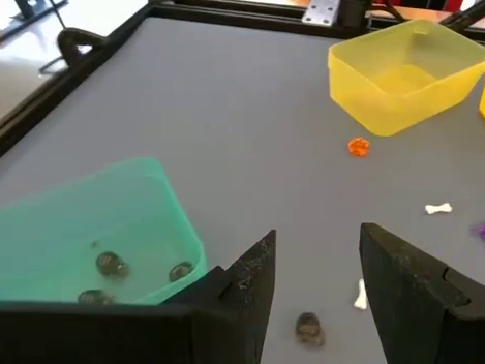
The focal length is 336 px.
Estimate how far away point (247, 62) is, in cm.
51.1
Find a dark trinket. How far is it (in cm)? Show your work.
Location: (307, 326)
Edges: (296, 330), (322, 330)
Size in the image = 322 − 296 = 26 px
True size ≈ 1.9 cm
Depth = focal length × true size ÷ size in the image = 336 × 1.9 ÷ 26 = 24.6 cm
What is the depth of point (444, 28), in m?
0.461
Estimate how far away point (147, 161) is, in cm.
28.7
